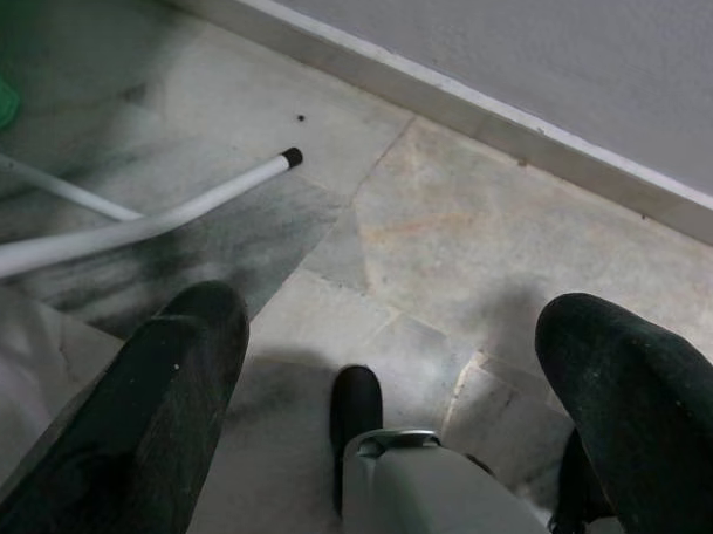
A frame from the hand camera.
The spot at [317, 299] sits 0.666 m from the camera.
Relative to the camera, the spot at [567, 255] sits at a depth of 0.687 m.
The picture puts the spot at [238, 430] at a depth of 0.629 m.
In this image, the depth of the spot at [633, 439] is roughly 0.071 m.
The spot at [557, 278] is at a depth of 0.681 m.
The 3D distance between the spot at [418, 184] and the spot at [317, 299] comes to 0.224 m.
